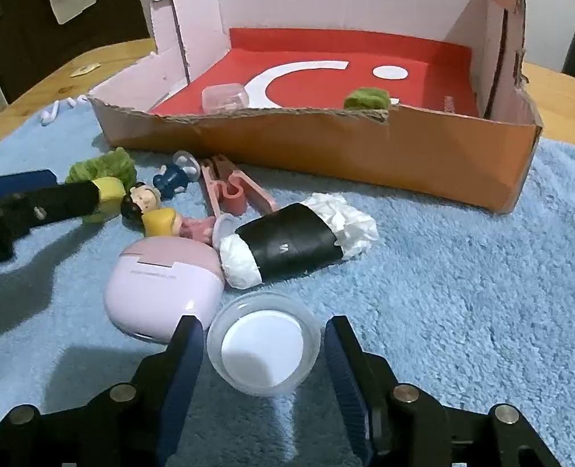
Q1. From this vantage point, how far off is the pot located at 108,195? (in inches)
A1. 6.6in or so.

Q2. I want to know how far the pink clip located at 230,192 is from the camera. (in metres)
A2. The pink clip located at 230,192 sits about 0.182m away.

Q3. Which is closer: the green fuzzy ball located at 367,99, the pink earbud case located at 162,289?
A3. The pink earbud case is closest.

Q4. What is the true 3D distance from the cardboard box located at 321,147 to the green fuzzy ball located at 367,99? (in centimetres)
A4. ~5.7cm

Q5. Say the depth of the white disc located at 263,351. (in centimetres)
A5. The camera is 12.6cm from the white disc located at 263,351.

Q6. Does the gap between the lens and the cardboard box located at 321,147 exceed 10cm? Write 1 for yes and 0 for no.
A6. 1

